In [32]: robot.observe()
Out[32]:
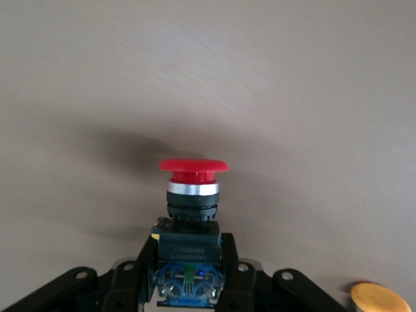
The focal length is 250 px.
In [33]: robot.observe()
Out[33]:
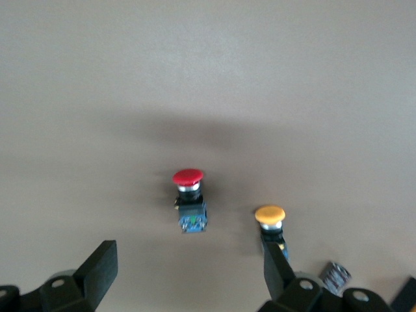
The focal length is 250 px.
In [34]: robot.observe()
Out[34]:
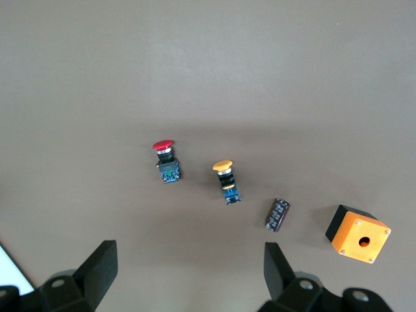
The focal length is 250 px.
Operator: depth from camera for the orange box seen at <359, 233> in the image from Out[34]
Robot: Around 46 centimetres.
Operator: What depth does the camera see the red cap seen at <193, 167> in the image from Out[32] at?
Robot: Looks like 14 centimetres.
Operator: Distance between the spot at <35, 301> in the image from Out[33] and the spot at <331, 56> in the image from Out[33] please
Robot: roughly 35 centimetres
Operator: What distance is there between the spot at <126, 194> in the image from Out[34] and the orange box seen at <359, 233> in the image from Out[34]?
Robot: ~46 centimetres
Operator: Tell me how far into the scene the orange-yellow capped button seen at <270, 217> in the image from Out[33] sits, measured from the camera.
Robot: 32 centimetres, roughly.
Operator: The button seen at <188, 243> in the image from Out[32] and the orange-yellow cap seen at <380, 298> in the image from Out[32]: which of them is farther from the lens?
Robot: The orange-yellow cap lies farther out.
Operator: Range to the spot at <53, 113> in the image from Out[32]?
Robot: About 17 centimetres.
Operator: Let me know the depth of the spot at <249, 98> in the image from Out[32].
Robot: It's roughly 17 centimetres from the lens.
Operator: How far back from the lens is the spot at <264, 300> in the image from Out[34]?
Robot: Its depth is about 58 centimetres.
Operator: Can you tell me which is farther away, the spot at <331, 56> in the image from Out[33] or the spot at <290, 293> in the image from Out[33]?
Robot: Looks like the spot at <331, 56> in the image from Out[33].
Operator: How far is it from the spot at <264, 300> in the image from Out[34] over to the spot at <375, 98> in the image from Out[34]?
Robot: I get 49 centimetres.
